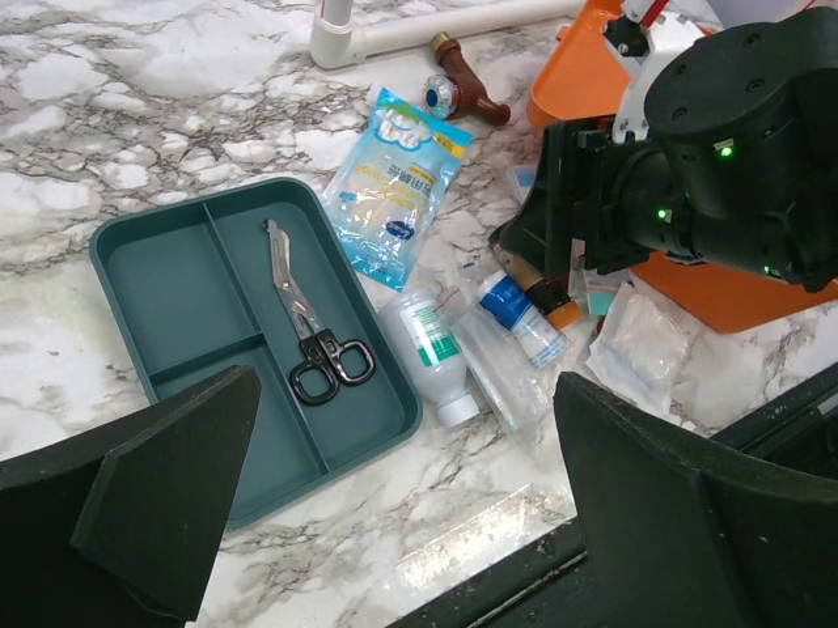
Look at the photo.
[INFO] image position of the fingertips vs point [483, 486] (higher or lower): Higher
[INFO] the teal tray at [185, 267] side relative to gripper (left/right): Left
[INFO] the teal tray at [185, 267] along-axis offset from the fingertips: 7.1 inches
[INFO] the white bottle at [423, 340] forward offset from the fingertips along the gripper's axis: 5.4 inches
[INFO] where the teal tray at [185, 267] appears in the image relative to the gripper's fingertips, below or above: Above
